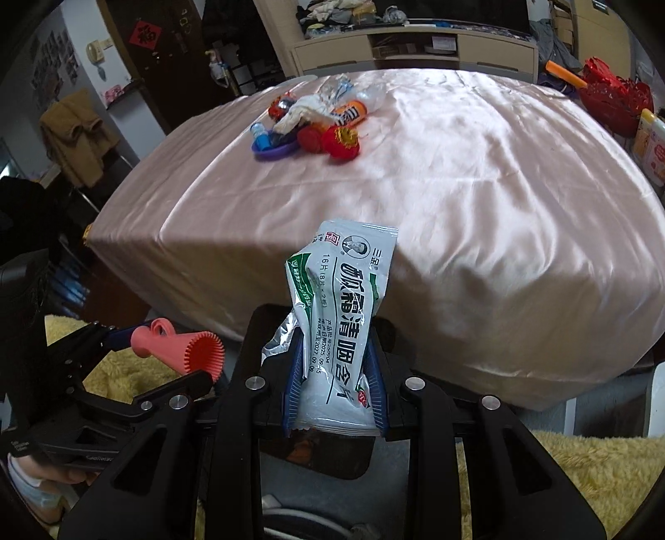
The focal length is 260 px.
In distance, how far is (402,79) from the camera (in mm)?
364

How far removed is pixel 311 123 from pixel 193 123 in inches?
23.24

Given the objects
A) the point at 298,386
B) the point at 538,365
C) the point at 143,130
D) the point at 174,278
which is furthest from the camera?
the point at 143,130

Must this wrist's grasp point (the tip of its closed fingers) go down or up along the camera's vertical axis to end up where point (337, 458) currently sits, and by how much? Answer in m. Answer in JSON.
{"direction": "down", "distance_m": 0.158}

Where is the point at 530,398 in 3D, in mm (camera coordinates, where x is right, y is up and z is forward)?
(268, -168, 235)

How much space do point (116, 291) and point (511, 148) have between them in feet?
4.532

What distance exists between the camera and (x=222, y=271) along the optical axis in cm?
24.8

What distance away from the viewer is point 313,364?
4.18 inches

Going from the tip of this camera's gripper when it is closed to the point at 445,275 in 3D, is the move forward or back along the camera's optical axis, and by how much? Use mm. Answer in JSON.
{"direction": "forward", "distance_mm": 21}

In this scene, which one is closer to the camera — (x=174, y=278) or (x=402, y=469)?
(x=174, y=278)

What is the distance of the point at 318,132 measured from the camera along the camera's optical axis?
8.88 inches

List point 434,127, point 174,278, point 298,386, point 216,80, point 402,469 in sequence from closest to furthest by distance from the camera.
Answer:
point 298,386 → point 434,127 → point 174,278 → point 402,469 → point 216,80

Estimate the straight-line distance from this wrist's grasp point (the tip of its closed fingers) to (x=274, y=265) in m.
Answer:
0.101

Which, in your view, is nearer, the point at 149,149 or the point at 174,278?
the point at 174,278

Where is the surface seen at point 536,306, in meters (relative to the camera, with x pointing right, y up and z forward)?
(0.145, -0.023, 0.138)

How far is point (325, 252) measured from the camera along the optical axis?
12.6cm

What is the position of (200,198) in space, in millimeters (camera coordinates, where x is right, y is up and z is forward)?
(-151, 87, 259)

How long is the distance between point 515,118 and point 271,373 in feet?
1.238

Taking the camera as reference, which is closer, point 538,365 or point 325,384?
point 325,384

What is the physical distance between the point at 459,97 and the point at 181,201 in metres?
0.411

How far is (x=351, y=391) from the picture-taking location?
9.6cm

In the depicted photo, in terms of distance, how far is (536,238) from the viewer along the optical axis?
129mm

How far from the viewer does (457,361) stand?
0.245 metres

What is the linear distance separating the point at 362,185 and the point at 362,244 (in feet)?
0.287

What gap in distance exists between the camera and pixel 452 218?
157 millimetres

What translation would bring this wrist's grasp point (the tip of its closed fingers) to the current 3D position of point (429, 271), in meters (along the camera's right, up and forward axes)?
(0.060, 0.038, 0.022)

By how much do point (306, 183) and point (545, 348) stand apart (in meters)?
0.268
